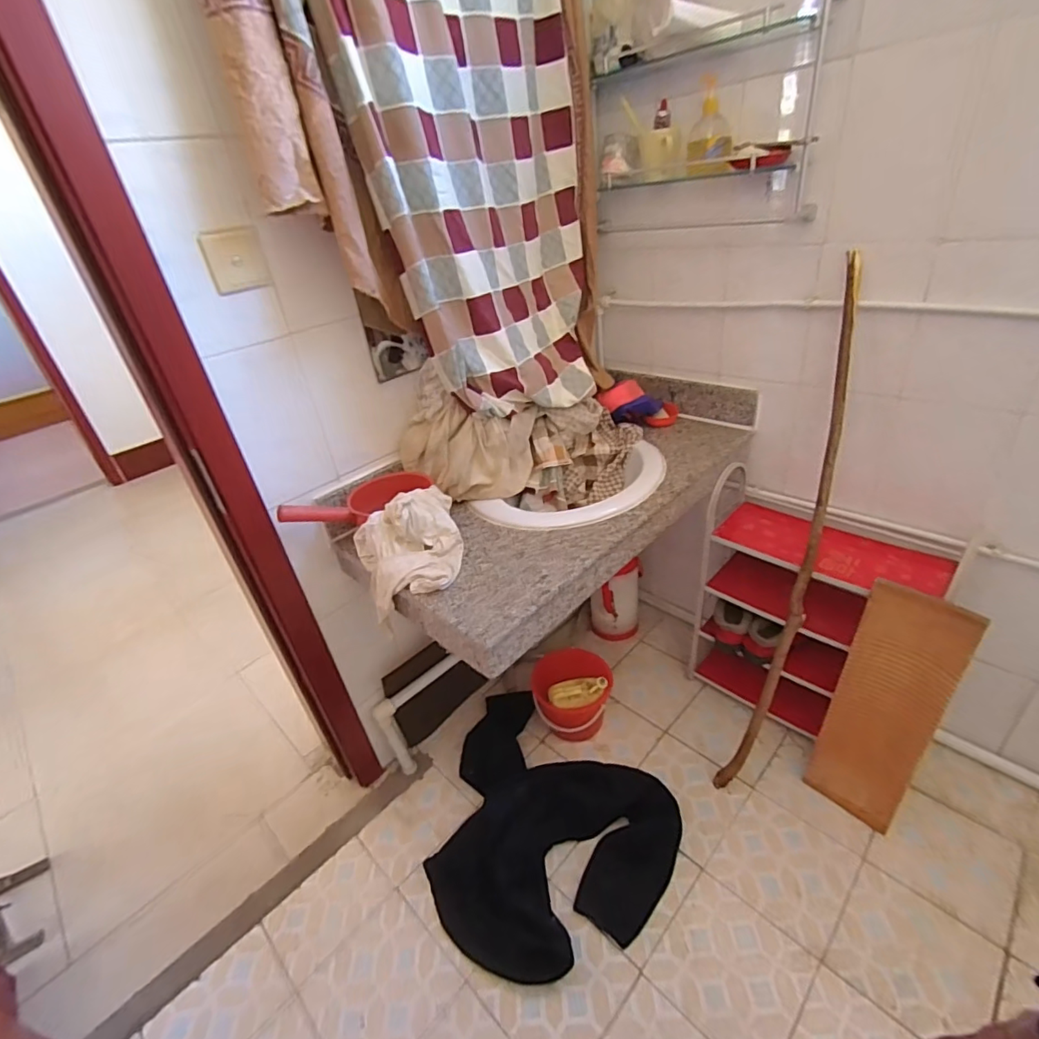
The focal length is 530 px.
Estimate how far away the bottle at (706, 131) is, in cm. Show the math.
Edges: (710, 77), (709, 173)
Real size ≈ 19.2 cm
Apparent size = sqrt((710 - 709)^2 + (173 - 77)^2) = 96 px
Distance = focal length * real size / apparent size = 530 * 19.2 / 96 = 106.0 cm
